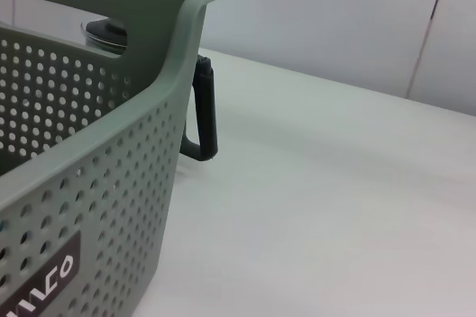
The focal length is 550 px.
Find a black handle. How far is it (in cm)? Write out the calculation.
Position in the image: (203, 80)
Opposite edges: (197, 159), (213, 70)
Size in pixels = sqrt((213 - 197)^2 + (159 - 70)^2) = 90 px
True size: about 8.0 cm
Distance from the camera = focal length * true size / size in pixels = 550 * 8.0 / 90 = 48.9 cm
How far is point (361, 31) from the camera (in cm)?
80.7
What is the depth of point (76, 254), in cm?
21.7
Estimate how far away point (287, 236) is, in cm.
43.6
